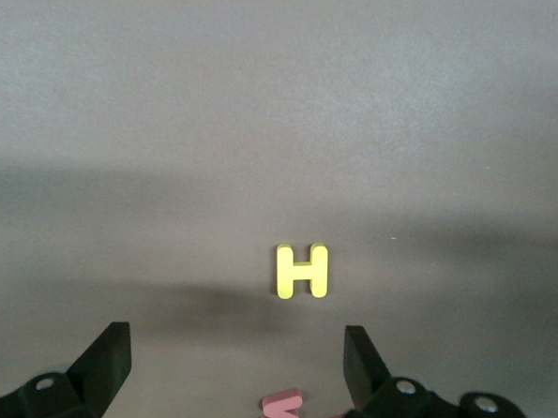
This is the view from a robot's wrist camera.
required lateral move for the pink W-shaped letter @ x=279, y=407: Right
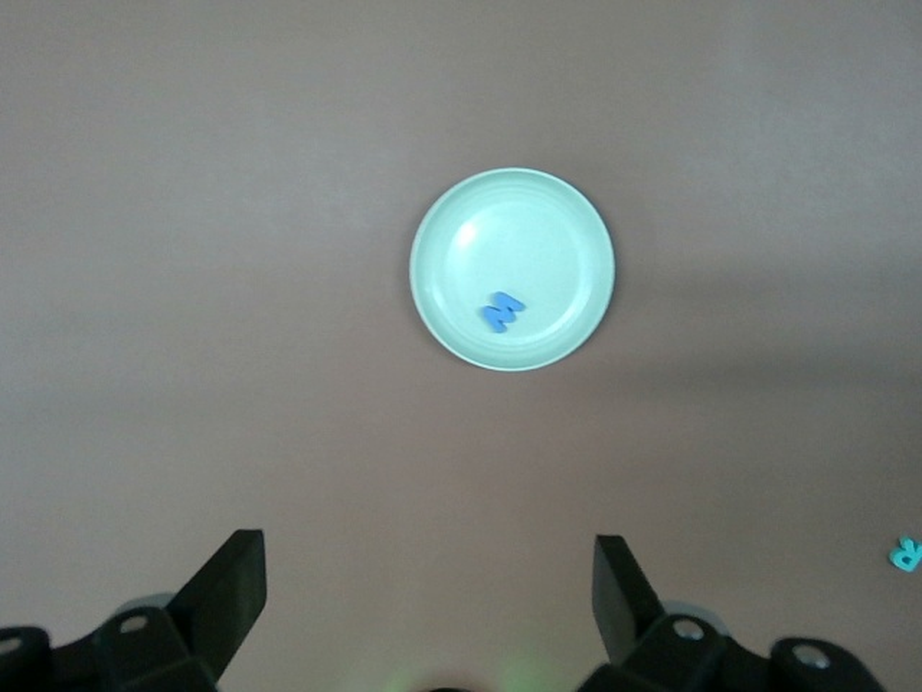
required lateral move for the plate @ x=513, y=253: Right
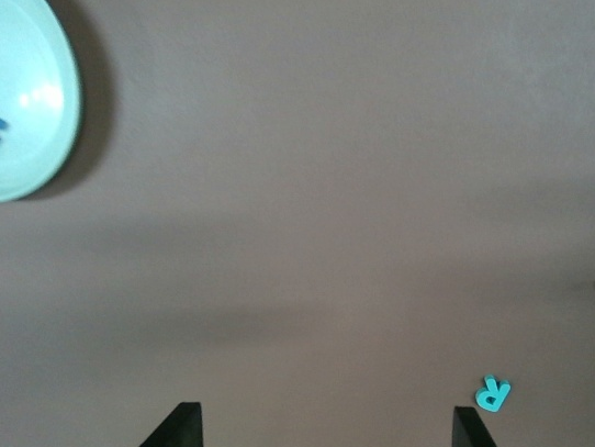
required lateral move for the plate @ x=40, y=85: Left
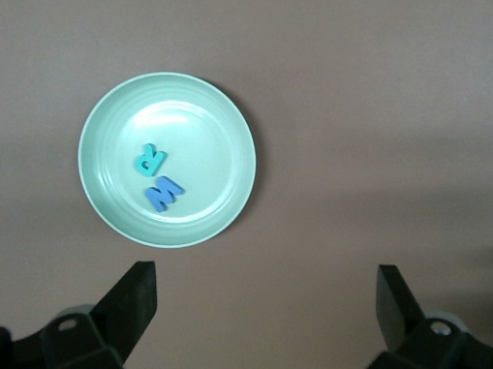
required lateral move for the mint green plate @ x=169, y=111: Left
